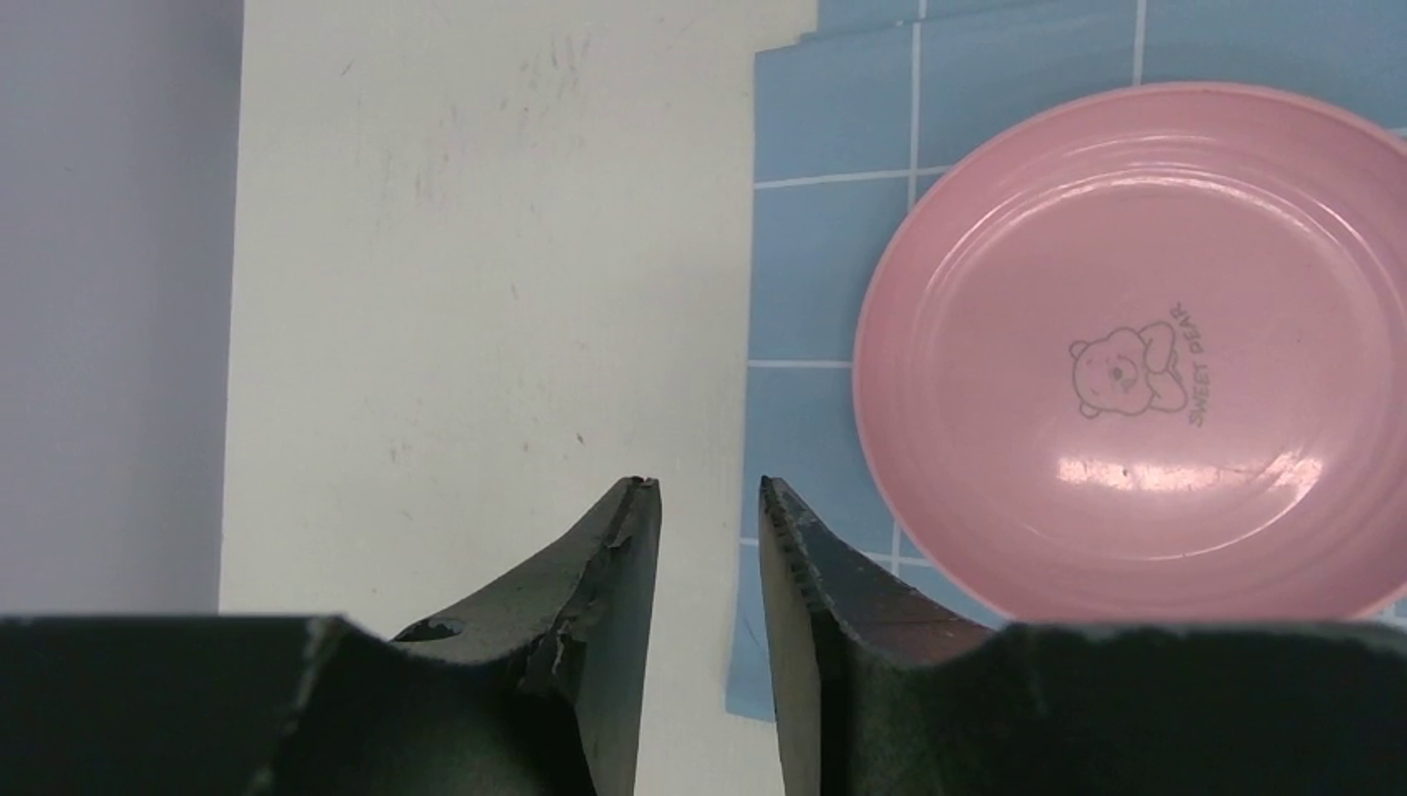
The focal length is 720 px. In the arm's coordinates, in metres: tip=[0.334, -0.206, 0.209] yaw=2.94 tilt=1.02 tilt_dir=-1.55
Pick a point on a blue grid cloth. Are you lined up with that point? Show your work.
Blue grid cloth: at (881, 98)
Going straight down, the gripper lands at: (848, 486)
Gap right in the image: about 0.021 m
Gap up in the image: about 0.168 m
Image right, in the arm's axes = (cos(yaw), sin(yaw)) = (cos(2.94), sin(2.94)) = (-0.980, 0.200)
Image up, in the arm's axes = (-sin(yaw), cos(yaw)) = (-0.200, -0.980)
Move = gap right * image right + gap up * image up = 0.021 * (-0.980, 0.200) + 0.168 * (-0.200, -0.980) = (-0.054, -0.160) m
New position = tip + move = (0.334, -0.206) + (-0.054, -0.160) = (0.280, -0.366) m
Distance to move = sqrt((-0.054)^2 + (-0.160)^2) = 0.169 m
Lined up (within 0.02 m)? 0.169 >= 0.02, so no
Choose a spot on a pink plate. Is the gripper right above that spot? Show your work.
Pink plate: at (1130, 339)
Going straight down, the gripper lands at: (848, 486)
Gap right in the image: about 0.108 m
Gap up in the image: about 0.054 m
Image right, in the arm's axes = (cos(yaw), sin(yaw)) = (cos(2.94), sin(2.94)) = (-0.980, 0.200)
Image up, in the arm's axes = (-sin(yaw), cos(yaw)) = (-0.200, -0.980)
Move = gap right * image right + gap up * image up = 0.108 * (-0.980, 0.200) + 0.054 * (-0.200, -0.980) = (-0.117, -0.031) m
New position = tip + move = (0.334, -0.206) + (-0.117, -0.031) = (0.217, -0.237) m
Distance to move = sqrt((-0.117)^2 + (-0.031)^2) = 0.121 m
Lined up (within 0.02 m)? 0.121 >= 0.02, so no
